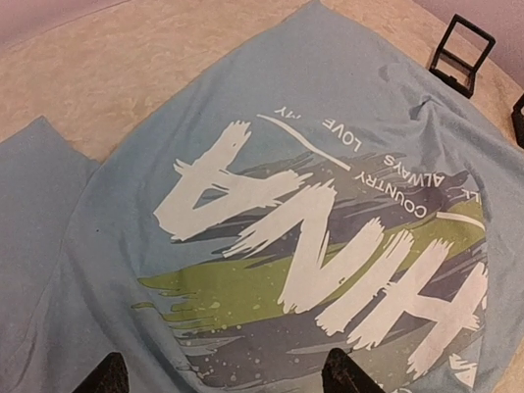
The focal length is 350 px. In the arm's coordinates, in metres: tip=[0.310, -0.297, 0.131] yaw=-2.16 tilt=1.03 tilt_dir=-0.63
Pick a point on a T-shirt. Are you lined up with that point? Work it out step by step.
T-shirt: pixel (298, 255)
Spot straight below the gripper: (213, 381)
Error right in the image ≈ 0.061 m
Error up in the image ≈ 0.087 m
Image right, in the arm's axes = (cos(yaw), sin(yaw)) = (cos(-2.16), sin(-2.16)) = (-0.556, -0.831)
Image up, in the arm's axes = (-sin(yaw), cos(yaw)) = (0.831, -0.556)
Move = error right · image right + error up · image up = 0.061 · (-0.556, -0.831) + 0.087 · (0.831, -0.556) = (0.038, -0.099) m
New position = tip + move = (0.310, -0.297) + (0.038, -0.099) = (0.348, -0.396) m
Length of the move = √(0.038² + (-0.099)²) = 0.106 m
Lined up (within 0.02 m)? 0.106 ≥ 0.02, so no
